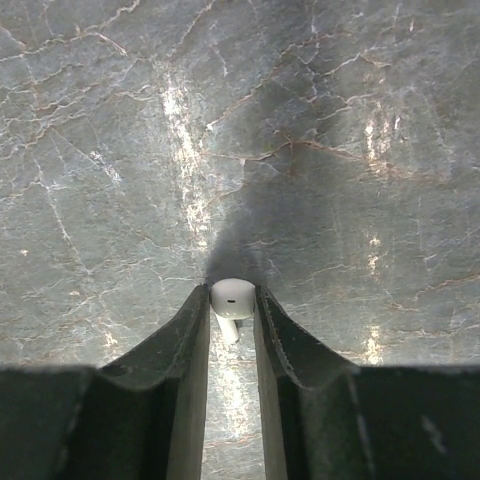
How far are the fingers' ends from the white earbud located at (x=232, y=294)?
0.3 centimeters
